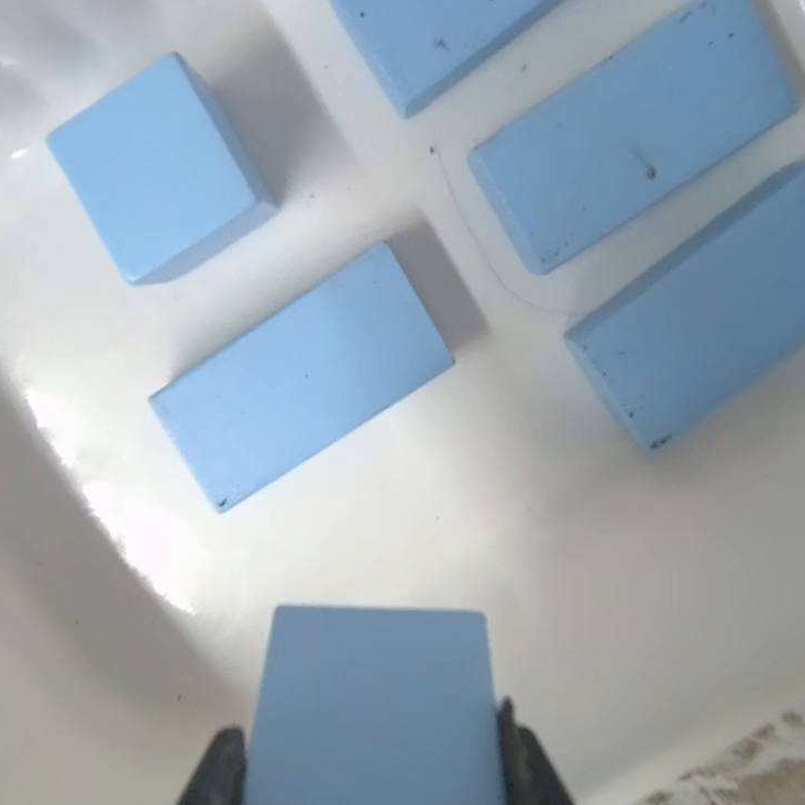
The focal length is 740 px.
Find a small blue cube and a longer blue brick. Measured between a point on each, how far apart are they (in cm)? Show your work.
Small blue cube: pixel (152, 155), depth ≈ 13.9 cm
Longer blue brick: pixel (782, 265), depth ≈ 15.3 cm
Gap across the image ≈ 12.7 cm
Depth gap = 15.3 − 13.9 = 1.4 cm
Distance = √(gap across the image² + depth gap²) = √(12.7² + 1.4²) = 12.8 cm
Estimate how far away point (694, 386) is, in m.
0.16
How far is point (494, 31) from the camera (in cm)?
14.8
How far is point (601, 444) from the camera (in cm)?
17.1
